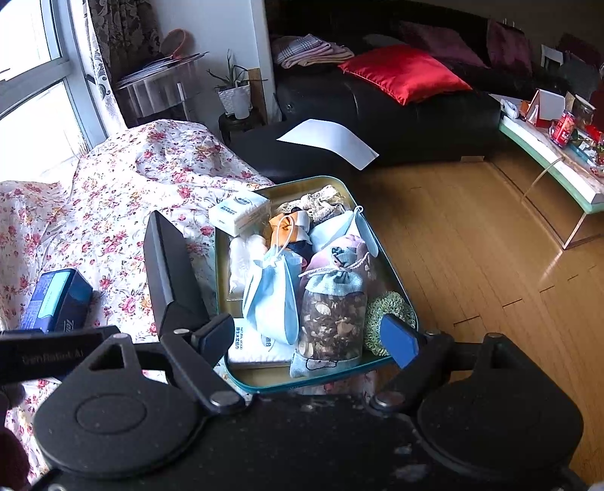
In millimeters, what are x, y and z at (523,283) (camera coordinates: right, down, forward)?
(678, 109, 698)

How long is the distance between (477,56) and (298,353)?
240.0 centimetres

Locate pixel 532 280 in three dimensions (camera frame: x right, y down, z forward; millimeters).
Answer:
(722, 103, 699)

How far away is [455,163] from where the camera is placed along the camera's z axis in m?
1.14

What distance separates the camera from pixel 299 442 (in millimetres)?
44

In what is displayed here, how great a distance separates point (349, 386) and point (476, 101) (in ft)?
3.92

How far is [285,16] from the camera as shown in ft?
4.86

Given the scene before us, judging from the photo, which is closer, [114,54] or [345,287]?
[345,287]

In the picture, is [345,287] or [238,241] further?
[238,241]

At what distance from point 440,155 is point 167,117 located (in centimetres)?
110.5

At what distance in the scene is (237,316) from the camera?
0.945ft

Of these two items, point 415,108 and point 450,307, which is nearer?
point 450,307

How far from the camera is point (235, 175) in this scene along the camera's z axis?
1.912ft

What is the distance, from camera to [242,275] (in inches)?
12.52

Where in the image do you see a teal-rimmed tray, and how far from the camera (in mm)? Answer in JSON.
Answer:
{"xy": [384, 273], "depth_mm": 310}

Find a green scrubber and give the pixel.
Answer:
(389,308)

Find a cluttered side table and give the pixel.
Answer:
(547, 144)

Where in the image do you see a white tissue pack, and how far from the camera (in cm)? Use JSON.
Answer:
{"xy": [240, 213], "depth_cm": 35.4}

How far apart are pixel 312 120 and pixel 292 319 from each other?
30.59 inches

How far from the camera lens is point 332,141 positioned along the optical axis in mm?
740

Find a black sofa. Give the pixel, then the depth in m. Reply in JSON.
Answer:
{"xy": [396, 113], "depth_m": 0.897}

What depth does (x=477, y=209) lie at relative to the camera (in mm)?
933

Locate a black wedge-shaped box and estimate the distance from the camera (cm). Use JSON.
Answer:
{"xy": [172, 272], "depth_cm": 27.2}
